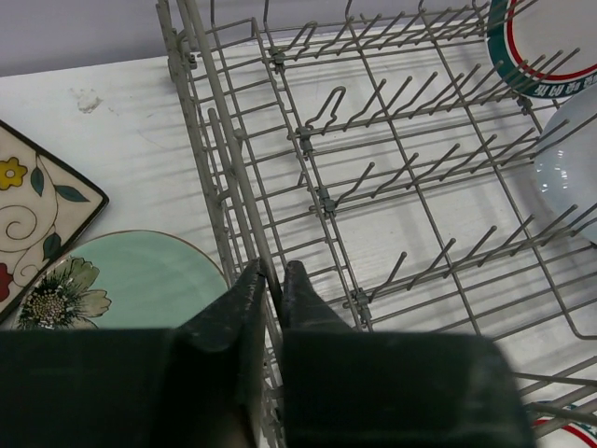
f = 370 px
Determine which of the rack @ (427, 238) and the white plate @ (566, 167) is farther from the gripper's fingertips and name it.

the white plate

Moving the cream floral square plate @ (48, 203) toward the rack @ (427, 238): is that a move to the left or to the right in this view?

right

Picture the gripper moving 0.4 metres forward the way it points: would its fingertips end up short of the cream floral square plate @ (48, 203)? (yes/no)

no

